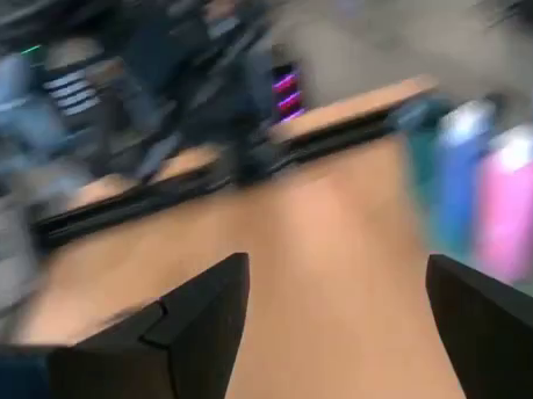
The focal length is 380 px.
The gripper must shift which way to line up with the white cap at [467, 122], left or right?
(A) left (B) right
B

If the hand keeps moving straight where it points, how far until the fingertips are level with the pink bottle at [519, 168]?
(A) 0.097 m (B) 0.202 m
B

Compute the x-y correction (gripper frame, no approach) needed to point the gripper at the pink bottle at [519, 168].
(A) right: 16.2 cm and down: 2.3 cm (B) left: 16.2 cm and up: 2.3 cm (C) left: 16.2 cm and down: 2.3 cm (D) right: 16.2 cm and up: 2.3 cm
A

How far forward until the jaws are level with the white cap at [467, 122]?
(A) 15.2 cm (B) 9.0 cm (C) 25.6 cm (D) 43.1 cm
C

